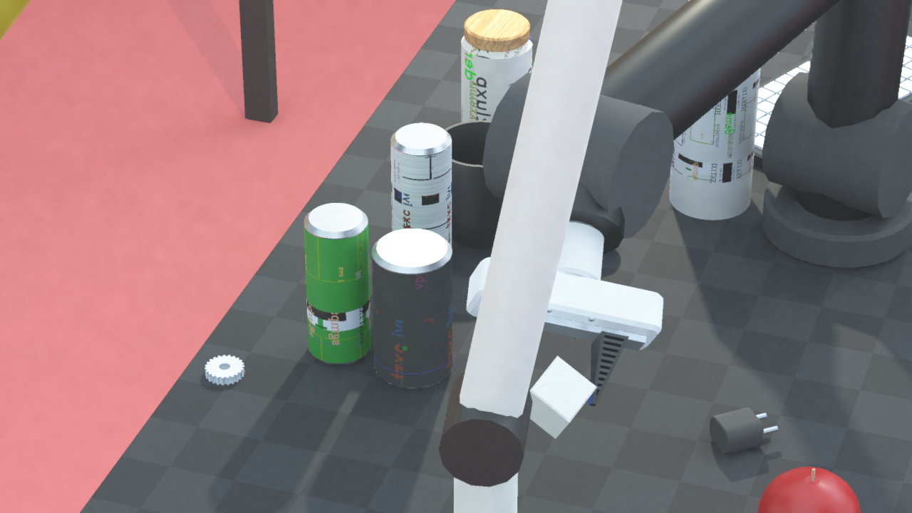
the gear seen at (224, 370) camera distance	2.1 m
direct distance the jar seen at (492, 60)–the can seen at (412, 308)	0.4 m
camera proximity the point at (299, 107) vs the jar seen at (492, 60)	the jar seen at (492, 60)
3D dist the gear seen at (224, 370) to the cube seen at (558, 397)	0.4 m
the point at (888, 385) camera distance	2.1 m
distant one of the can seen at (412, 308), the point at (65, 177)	the point at (65, 177)
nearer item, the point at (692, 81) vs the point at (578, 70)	the point at (578, 70)
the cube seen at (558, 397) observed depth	1.9 m
